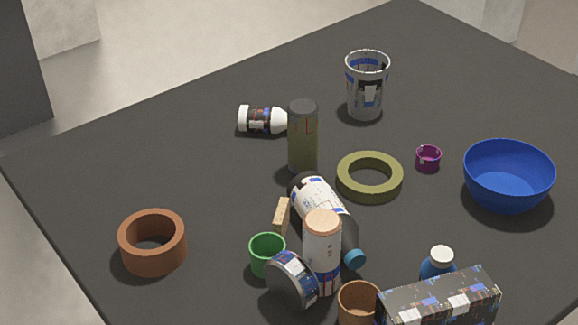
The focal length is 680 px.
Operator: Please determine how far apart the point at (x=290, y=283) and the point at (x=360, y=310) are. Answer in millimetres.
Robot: 115
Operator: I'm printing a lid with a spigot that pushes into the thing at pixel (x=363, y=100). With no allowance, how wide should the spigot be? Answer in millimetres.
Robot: 79
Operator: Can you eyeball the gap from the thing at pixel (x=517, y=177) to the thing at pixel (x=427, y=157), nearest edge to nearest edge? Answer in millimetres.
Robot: 49
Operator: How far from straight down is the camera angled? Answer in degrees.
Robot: 50
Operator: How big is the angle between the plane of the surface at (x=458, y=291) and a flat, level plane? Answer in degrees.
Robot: 0
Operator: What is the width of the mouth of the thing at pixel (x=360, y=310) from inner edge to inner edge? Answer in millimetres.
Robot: 57
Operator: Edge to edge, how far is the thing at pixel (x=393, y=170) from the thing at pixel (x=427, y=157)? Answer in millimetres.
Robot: 37
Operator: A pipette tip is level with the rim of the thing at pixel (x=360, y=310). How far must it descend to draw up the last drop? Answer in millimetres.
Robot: 42
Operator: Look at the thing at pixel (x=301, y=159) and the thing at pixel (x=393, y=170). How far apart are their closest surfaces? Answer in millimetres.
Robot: 37
